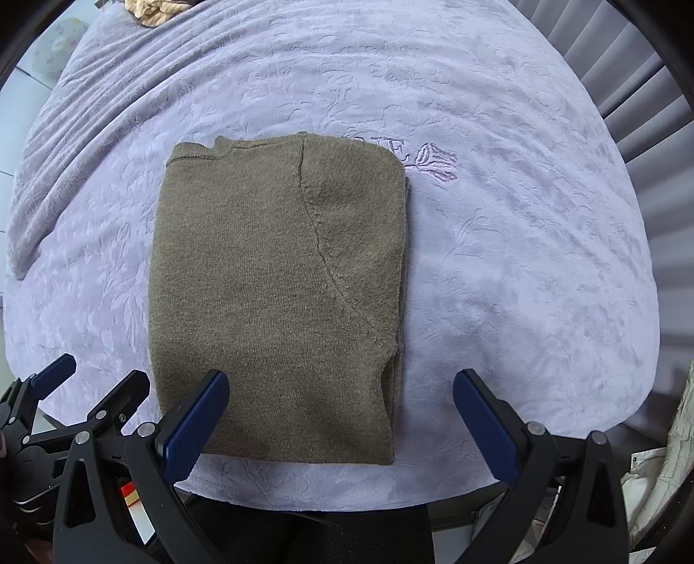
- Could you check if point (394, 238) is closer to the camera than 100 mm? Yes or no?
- No.
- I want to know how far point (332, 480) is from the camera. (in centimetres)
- 20.4 cm.
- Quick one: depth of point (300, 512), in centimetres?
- 21.3 cm.
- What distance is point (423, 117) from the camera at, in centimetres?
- 22.5 cm.
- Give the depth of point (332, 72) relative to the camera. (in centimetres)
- 23.3 cm.
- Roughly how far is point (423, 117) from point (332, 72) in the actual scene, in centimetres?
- 12.3 cm.
